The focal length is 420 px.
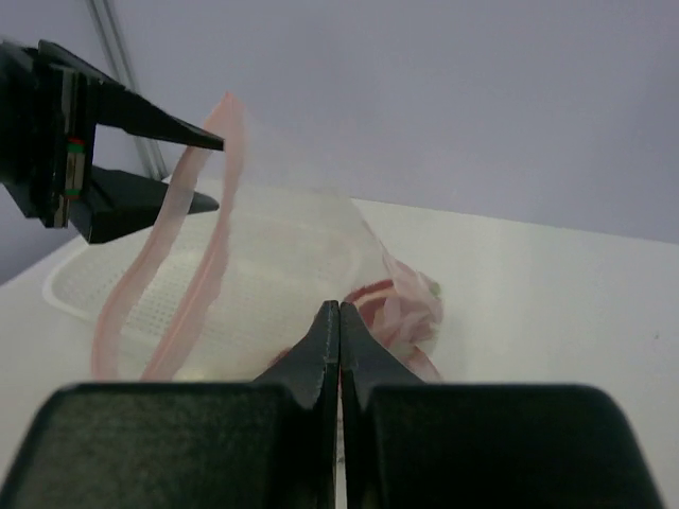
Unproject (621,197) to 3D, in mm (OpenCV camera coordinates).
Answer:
(422, -93, 626)

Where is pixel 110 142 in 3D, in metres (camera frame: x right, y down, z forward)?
(-0.449, -0.225, 0.794)

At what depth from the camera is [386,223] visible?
2.326 feet

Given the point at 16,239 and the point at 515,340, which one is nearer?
the point at 515,340

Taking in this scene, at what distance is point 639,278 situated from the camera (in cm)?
58.0

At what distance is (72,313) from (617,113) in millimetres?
786

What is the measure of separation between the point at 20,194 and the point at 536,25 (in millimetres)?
594

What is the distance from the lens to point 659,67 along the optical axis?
519 millimetres

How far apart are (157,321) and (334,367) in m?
0.508

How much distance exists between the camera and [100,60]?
73.6 centimetres

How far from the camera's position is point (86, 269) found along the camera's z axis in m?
0.612

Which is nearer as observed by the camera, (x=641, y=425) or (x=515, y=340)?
(x=641, y=425)

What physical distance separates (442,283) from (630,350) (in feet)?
0.765

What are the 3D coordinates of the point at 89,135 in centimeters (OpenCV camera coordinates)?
(-12.4, -6.1, 20.1)

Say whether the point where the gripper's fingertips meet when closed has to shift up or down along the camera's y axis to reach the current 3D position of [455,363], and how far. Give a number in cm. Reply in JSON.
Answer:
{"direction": "down", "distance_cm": 9.9}

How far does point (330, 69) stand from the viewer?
25.93 inches

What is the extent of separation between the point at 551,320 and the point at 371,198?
38.0cm

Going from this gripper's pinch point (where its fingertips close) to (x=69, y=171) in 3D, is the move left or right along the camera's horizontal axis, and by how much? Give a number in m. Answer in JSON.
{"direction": "left", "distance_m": 0.134}

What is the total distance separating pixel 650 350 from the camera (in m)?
0.479

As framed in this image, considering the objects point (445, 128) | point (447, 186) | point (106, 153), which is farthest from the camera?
point (106, 153)

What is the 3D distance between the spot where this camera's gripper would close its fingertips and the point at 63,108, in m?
0.163

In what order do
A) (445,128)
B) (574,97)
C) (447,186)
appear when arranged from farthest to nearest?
(447,186)
(445,128)
(574,97)

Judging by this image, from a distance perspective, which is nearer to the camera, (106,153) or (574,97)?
(574,97)

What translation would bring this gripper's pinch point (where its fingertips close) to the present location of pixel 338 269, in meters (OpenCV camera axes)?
(-0.005, -0.004, 0.456)

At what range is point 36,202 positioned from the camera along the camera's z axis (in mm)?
209

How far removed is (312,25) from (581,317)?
1.851ft

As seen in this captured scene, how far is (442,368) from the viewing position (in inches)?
18.37
